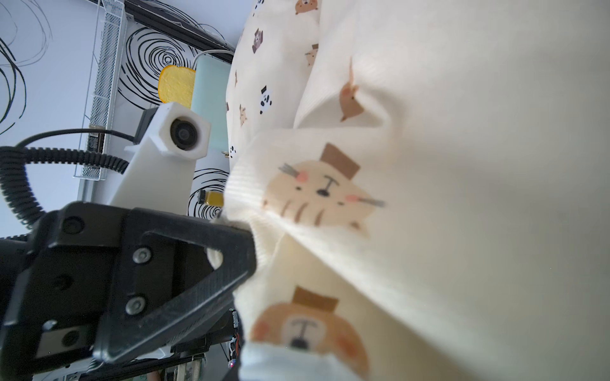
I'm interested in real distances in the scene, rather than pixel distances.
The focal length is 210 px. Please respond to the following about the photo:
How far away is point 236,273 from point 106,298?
3.00 inches

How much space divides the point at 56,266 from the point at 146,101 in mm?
756

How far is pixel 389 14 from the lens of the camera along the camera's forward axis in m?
0.076

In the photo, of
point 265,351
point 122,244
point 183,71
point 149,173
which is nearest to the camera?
point 265,351

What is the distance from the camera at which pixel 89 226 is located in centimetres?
10.6

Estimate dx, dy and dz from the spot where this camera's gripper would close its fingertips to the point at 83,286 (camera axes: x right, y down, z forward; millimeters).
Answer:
(-104, -8, 6)

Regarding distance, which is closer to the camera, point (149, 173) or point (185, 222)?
point (185, 222)

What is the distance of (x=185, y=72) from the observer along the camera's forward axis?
564 millimetres

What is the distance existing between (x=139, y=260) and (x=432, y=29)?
0.487 feet

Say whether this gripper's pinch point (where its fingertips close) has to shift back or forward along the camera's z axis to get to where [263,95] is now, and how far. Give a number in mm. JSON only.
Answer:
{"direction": "forward", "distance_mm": 180}

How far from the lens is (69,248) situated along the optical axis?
0.333 feet

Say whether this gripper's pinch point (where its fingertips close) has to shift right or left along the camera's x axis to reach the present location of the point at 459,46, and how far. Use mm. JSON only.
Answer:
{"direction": "right", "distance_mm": 42}

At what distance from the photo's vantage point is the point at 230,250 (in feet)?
0.289

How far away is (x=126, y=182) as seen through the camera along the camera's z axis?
13.1 cm

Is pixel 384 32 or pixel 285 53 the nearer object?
pixel 384 32

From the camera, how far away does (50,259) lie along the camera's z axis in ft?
0.314

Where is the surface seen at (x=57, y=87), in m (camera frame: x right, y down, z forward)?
(-0.651, -0.256, 0.571)

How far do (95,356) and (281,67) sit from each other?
25.8 centimetres

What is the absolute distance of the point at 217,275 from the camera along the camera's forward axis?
0.289ft

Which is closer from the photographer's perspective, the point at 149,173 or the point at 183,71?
the point at 149,173

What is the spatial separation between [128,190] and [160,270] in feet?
0.182

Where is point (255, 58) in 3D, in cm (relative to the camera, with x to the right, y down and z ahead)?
(-6.1, -16.6, 28.9)

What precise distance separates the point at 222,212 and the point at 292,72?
0.185 metres

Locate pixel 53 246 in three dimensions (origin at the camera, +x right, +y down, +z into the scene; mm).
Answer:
(-113, 24, 98)

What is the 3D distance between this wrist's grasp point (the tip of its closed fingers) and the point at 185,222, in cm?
6.7

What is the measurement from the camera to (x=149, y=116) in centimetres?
15.9

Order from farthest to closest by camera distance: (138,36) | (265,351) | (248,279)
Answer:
(138,36)
(248,279)
(265,351)
